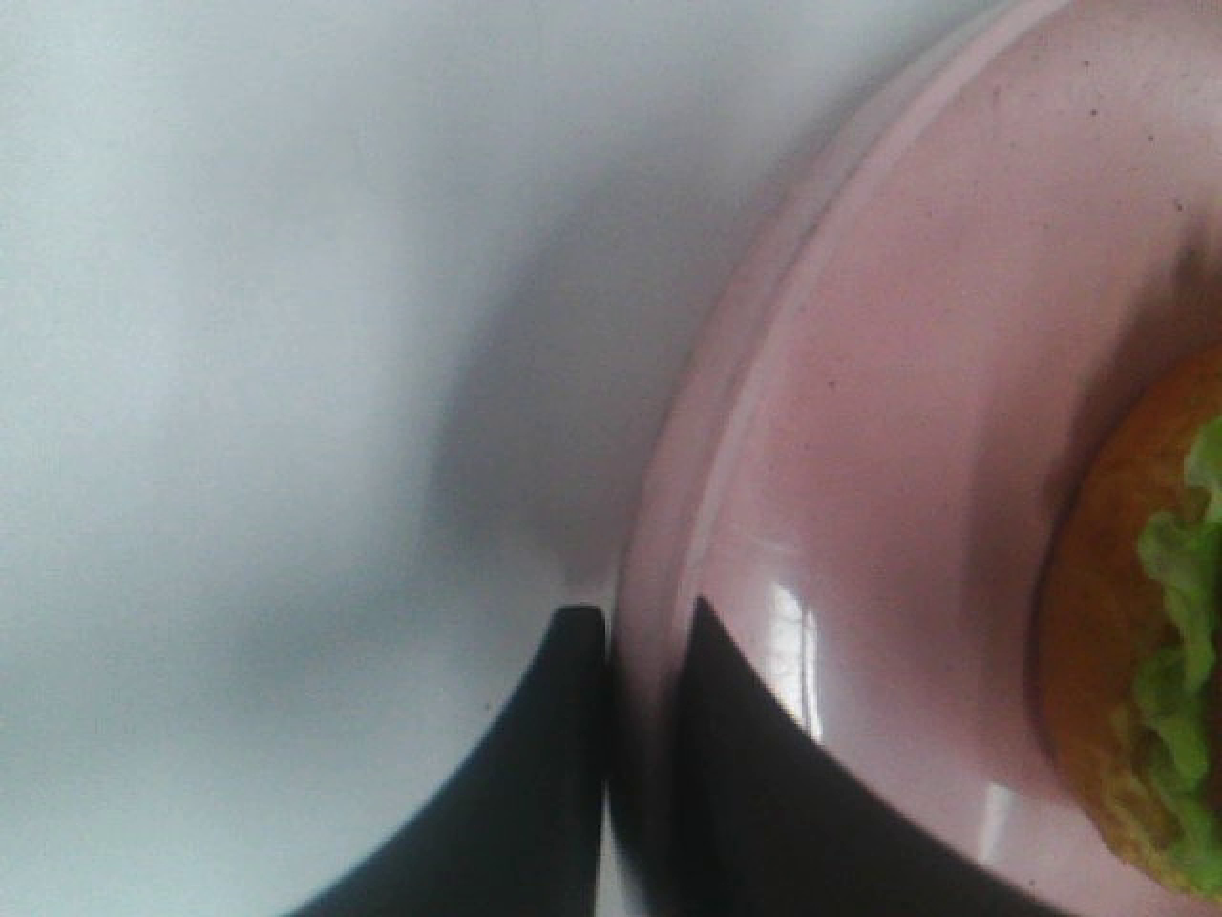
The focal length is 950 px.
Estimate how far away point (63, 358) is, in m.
0.114
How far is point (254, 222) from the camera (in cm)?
12.0
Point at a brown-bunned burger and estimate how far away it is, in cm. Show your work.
Position in the image: (1127, 625)
Endpoints: (1129, 413), (1129, 860)
Size in the image = 860 - 413 = 447 px
Real size ≈ 6.2 cm
Distance from the camera = focal length · real size / size in the image = 950 · 6.2 / 447 = 13.2 cm
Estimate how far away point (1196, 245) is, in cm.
13.7
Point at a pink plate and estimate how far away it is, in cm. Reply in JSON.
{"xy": [923, 352], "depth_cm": 12.7}
